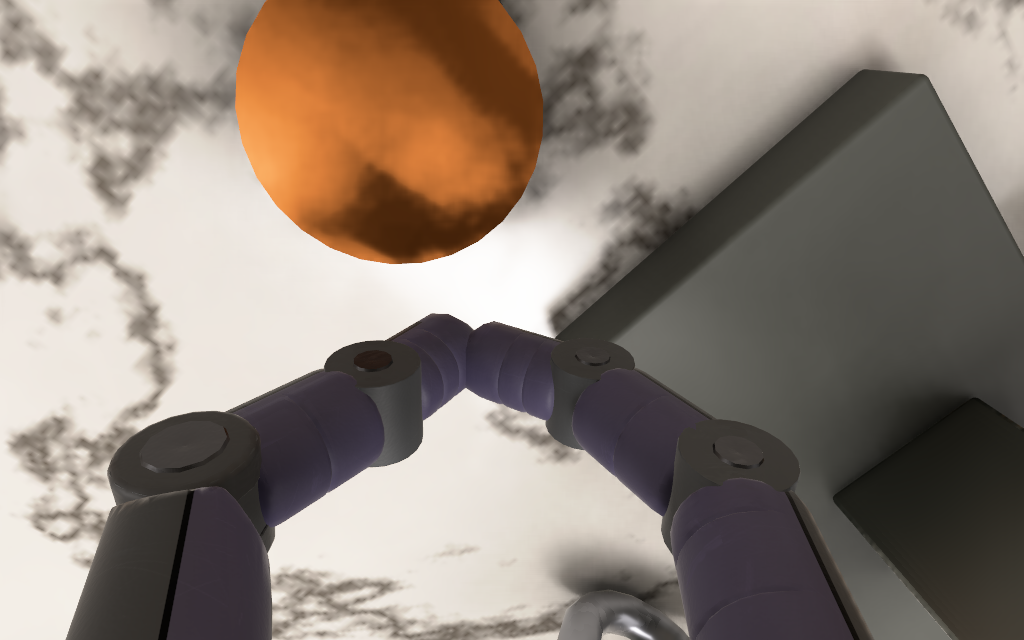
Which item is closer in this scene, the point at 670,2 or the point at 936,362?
the point at 670,2

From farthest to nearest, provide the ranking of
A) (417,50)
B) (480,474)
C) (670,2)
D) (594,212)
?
1. (480,474)
2. (594,212)
3. (670,2)
4. (417,50)

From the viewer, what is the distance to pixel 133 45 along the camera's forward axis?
0.493 ft

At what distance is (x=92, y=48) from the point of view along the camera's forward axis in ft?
0.491

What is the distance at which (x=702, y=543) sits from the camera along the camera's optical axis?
0.258 feet

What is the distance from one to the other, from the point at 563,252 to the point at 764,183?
6.0 cm

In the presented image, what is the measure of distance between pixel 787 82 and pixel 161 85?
168 millimetres

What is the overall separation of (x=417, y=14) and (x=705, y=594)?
4.87 inches

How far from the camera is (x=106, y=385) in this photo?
0.188 metres

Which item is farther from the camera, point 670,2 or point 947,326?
point 947,326

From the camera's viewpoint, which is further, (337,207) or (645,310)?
(645,310)

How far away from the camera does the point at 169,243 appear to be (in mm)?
172

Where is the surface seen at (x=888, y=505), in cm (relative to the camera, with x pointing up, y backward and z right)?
(-5.8, -19.2, 11.9)

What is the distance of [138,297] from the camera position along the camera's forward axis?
0.177 meters

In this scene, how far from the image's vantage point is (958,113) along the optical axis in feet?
0.600

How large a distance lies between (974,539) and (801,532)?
0.135 metres

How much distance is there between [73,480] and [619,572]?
201mm

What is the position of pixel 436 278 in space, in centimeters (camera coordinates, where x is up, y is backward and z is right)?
(1.3, -18.6, -2.3)

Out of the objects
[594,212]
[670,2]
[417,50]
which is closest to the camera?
[417,50]

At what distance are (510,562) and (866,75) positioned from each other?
203 millimetres

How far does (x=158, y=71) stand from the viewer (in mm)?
153

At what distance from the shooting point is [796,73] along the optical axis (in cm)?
17.2

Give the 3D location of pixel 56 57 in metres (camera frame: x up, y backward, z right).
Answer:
(0.064, -0.149, -0.112)
